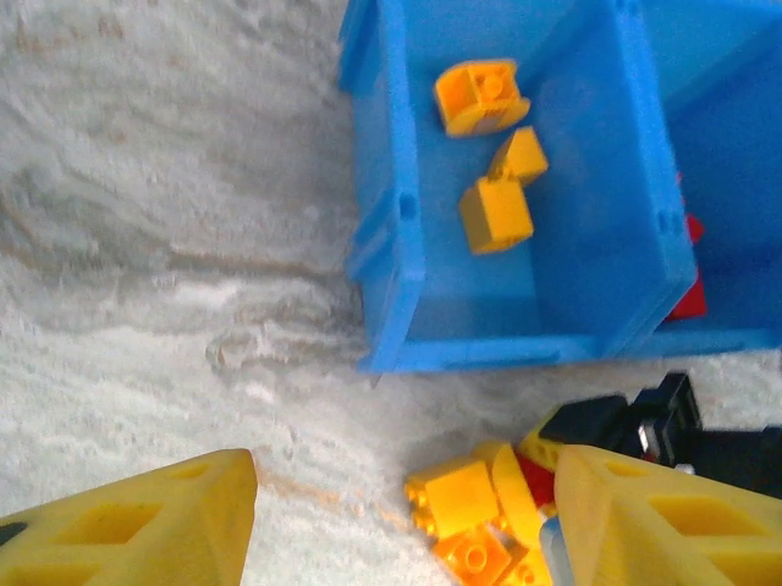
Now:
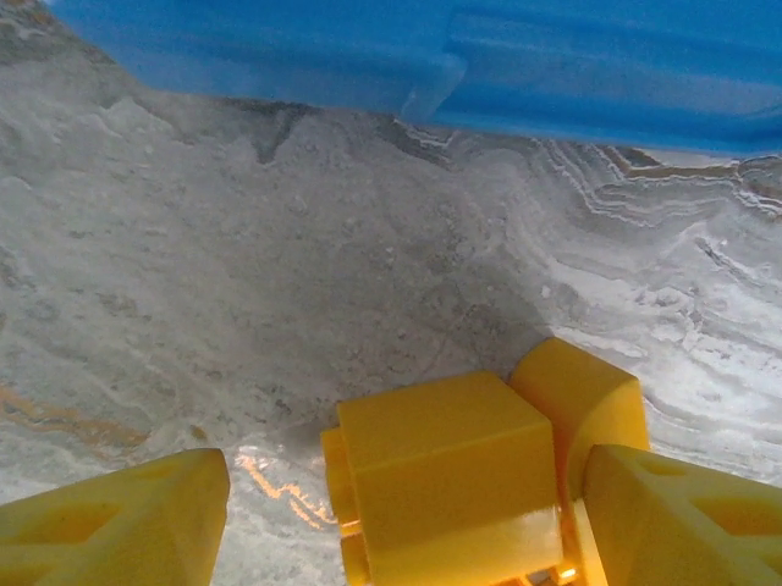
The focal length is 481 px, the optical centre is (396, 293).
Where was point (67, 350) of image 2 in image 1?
[312, 464]
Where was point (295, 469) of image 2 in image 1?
[394, 506]
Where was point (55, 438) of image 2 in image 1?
[307, 500]
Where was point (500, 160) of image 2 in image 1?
[451, 375]
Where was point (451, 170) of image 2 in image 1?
[435, 381]
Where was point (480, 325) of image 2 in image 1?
[454, 437]
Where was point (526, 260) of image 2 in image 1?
[467, 410]
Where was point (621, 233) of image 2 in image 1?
[500, 395]
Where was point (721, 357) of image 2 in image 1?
hidden
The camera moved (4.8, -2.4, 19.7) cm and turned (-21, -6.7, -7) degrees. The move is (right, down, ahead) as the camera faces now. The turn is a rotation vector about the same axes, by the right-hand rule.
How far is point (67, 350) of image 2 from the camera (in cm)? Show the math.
In image 1: (312, 464)
Lens distortion: small
With the camera's turn undone = (312, 464) rotated by (21, 6.7, 7) degrees = (364, 273)
Shift in x = 364 - 67 = 297 px
Pixels from centre = 364 - 396 = -32 px
Depth = (focal length * move right - pixels from centre * move ahead) / shift = (481 * 4.8 - (-32) * 19.7) / 297 = (2308.8 - (-630.4)) / 297 = 2939.2 / 297 = 9.9 cm
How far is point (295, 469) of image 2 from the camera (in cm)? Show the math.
In image 1: (394, 506)
Lens distortion: small
With the camera's turn undone = (394, 506) rotated by (21, 6.7, 7) degrees = (435, 320)
Shift in y = 320 - 469 = -149 px
Pixels from centre = 320 - 293 = 27 px
Depth = (focal length * move down - pixels from centre * move ahead) / shift = (481 * (-2.4) - 27 * 19.7) / (-149) = (-1154.4 - 531.9) / (-149) = -1686.3 / (-149) = 11.3 cm
